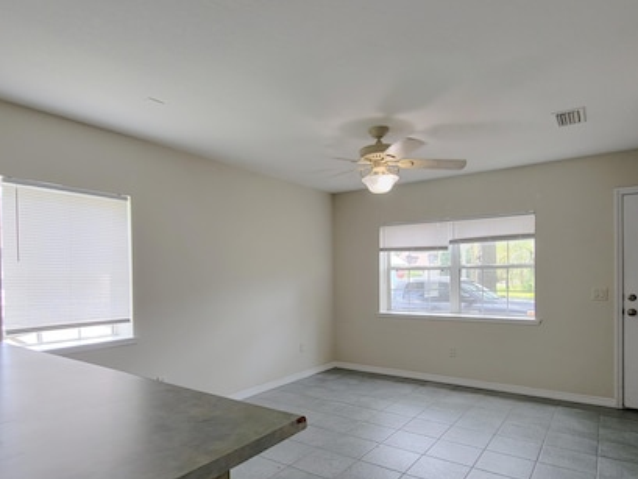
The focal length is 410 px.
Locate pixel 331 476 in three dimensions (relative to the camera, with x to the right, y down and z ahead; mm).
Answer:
(83, 1632, 2718)

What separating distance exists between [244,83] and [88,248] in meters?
1.83

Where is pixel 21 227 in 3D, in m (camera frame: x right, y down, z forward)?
(-2.08, -0.08, 2.87)

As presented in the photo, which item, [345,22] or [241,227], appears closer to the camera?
[345,22]

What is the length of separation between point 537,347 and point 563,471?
1.91m

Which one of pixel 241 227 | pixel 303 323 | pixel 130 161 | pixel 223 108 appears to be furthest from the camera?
pixel 303 323

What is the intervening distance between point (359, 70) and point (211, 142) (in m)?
1.73

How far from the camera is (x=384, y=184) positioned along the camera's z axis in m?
3.30

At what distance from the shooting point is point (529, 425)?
3.61 metres

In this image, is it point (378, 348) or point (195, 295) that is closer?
point (195, 295)

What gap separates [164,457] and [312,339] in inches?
187

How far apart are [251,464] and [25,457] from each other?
7.54ft

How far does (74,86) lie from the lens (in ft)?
8.61

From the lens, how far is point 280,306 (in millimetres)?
5042

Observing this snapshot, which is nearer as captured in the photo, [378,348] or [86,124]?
[86,124]

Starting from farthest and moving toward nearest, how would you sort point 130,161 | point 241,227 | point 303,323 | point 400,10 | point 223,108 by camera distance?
1. point 303,323
2. point 241,227
3. point 130,161
4. point 223,108
5. point 400,10

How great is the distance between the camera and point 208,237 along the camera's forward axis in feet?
13.7

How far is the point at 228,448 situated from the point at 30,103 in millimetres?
2940

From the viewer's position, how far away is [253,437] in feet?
3.37

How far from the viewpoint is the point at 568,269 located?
4.39 metres

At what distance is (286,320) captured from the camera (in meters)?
5.12

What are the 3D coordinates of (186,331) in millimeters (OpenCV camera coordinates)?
(-1272, 893, 3879)

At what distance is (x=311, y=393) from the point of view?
4597 mm
